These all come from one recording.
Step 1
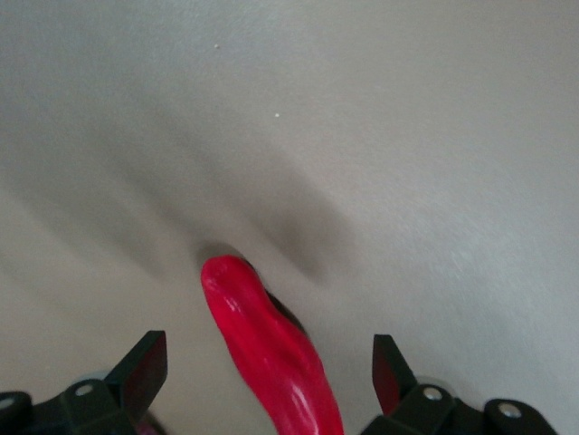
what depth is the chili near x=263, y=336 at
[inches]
about 7.1 inches
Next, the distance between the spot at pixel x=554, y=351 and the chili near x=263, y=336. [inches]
about 6.6 inches
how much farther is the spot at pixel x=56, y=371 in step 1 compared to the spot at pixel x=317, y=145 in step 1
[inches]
about 1.6 inches
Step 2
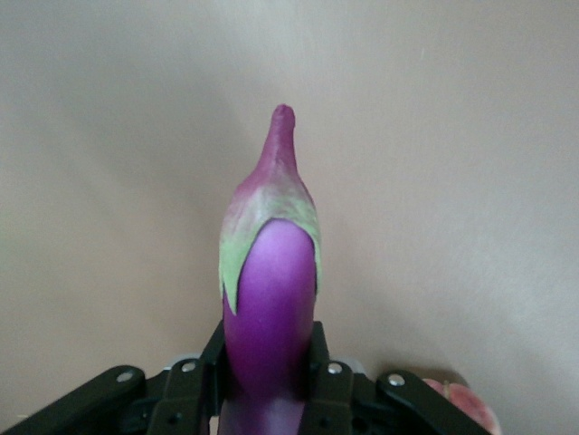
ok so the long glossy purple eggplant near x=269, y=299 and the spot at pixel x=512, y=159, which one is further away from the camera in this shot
the spot at pixel x=512, y=159
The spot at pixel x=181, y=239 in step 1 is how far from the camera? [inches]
about 7.8 inches
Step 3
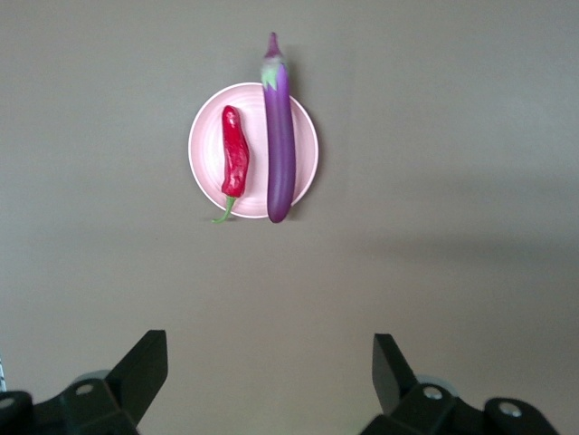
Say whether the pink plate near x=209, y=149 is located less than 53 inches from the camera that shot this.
yes
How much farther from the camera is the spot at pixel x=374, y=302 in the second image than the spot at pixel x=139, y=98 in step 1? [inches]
4.6 inches
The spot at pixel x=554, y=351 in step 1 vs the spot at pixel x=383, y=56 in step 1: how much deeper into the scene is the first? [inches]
about 1.2 inches
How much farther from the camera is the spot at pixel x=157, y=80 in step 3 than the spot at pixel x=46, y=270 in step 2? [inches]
7.6 inches
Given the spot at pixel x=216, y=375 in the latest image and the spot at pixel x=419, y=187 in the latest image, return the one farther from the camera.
the spot at pixel x=216, y=375 in the latest image
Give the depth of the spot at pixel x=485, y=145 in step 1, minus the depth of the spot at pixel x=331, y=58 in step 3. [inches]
-12.7 inches
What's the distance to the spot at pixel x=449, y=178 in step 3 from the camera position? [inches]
about 20.0 inches
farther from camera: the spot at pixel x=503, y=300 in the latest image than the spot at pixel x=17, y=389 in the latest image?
no
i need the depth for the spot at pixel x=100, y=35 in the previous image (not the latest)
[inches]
about 12.3 inches
